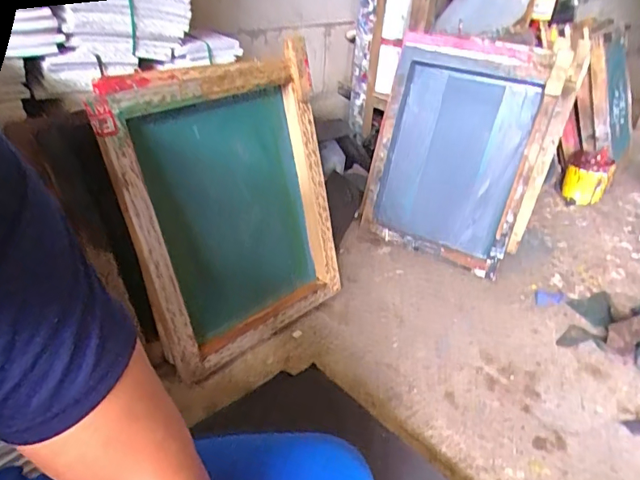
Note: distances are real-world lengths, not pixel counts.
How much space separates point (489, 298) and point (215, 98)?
682 millimetres

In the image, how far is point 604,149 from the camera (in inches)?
53.66

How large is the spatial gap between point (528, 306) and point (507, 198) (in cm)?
23.6

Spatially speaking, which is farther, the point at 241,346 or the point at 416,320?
the point at 416,320

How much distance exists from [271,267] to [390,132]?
1.523 ft

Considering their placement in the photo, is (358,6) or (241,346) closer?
(241,346)

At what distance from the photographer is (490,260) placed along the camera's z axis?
1071mm

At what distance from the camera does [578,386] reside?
0.85 m

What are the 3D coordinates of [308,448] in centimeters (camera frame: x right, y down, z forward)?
(-1.3, 23.8, 54.6)

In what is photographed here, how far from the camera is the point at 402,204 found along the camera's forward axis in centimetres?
128.8

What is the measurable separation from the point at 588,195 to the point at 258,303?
3.418 feet

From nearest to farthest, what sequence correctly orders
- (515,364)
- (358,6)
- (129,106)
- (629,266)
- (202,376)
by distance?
(129,106), (202,376), (515,364), (629,266), (358,6)

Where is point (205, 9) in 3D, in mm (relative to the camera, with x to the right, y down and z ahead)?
(-302, -608, 1264)

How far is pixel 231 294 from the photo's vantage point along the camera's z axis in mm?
855

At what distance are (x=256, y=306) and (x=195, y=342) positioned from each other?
5.46 inches

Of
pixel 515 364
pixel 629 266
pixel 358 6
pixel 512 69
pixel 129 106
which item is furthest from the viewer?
pixel 358 6

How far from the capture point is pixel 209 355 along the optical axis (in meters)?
0.82

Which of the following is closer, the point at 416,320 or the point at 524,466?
the point at 524,466

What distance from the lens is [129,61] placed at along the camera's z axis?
0.79m

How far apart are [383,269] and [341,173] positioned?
30.1cm

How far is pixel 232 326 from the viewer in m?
0.85

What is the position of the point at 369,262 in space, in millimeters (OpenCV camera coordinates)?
(117, 52, 1125)

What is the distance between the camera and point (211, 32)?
87.7cm
